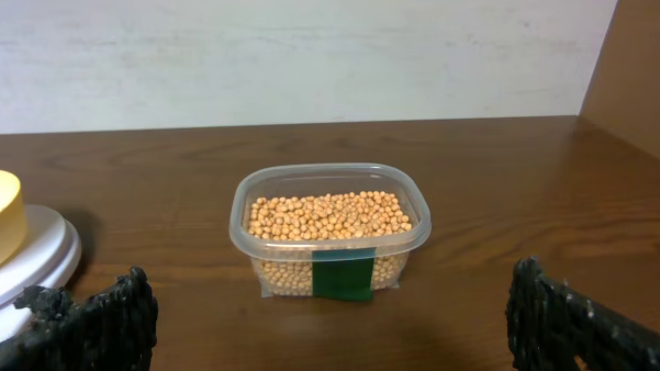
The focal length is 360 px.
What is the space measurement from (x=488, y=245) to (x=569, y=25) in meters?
0.45

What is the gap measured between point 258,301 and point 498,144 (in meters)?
0.45

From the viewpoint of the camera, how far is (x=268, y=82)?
0.57 metres

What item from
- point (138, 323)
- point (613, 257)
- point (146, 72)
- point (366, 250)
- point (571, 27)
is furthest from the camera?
point (571, 27)

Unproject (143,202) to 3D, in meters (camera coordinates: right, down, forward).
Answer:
(-0.221, 0.020, 0.417)

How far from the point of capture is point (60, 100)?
0.54 m

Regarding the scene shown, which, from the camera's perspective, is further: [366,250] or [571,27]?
[571,27]

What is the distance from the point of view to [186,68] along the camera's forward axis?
53.9 centimetres

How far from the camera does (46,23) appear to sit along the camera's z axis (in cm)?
48.2

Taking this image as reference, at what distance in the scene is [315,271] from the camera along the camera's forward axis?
272mm

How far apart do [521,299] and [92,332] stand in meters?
0.10

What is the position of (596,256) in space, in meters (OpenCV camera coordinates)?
(0.258, 0.068, 0.347)

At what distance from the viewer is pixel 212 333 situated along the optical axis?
0.895 feet

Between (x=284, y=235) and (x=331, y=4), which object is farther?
(x=331, y=4)

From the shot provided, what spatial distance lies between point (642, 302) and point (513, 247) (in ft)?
0.34

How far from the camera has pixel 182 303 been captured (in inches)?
11.68

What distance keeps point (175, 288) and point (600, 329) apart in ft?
1.03

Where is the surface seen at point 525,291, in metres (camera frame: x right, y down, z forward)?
(0.046, 0.025, 0.085)

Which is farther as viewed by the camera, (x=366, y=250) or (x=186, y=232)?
(x=186, y=232)

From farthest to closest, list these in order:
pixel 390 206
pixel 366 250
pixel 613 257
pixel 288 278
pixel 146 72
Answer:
pixel 146 72, pixel 613 257, pixel 390 206, pixel 288 278, pixel 366 250

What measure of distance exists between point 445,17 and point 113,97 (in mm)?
532

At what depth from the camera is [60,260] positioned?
298mm

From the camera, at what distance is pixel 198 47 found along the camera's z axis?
0.53 m
